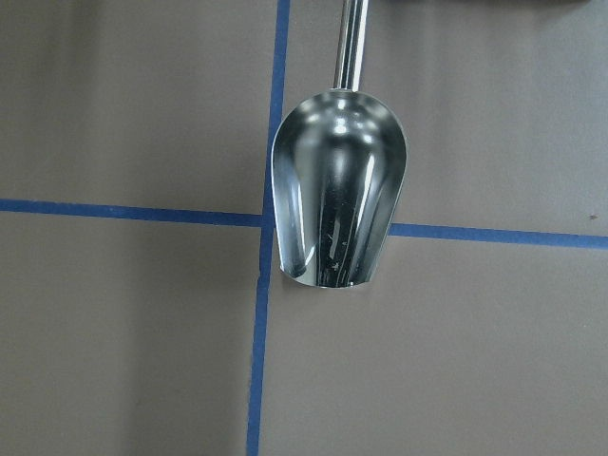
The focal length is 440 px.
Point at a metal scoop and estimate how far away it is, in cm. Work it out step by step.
Location: (337, 199)
Endpoints: (273, 143), (406, 143)
Size in the image = 406 - 273 = 133 px
Real size ~ 9.3 cm
Distance = focal length * real size / size in the image = 440 * 9.3 / 133 = 30.8 cm
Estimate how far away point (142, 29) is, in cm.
35.9
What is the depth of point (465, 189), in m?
0.352
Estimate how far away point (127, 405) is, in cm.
34.7
